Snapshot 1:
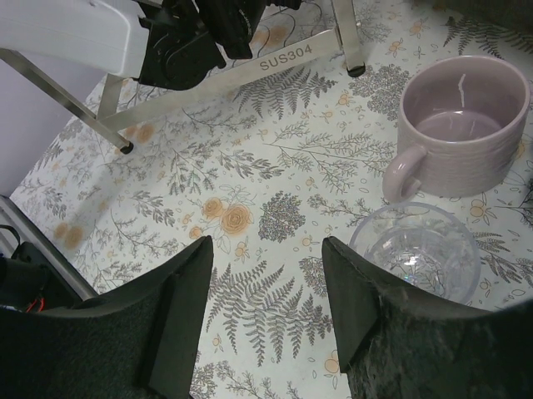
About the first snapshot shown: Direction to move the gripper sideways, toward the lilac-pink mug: right.
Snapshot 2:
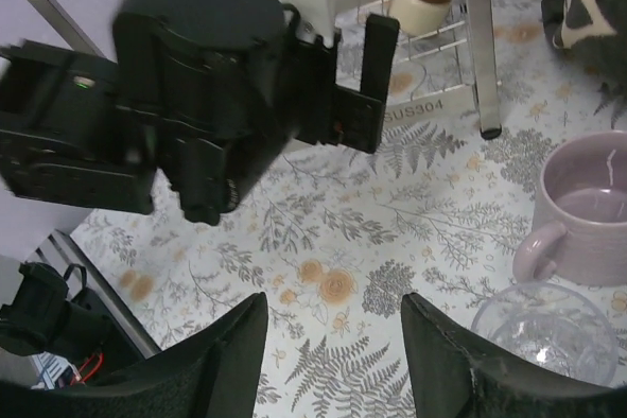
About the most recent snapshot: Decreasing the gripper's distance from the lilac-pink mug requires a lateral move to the right.
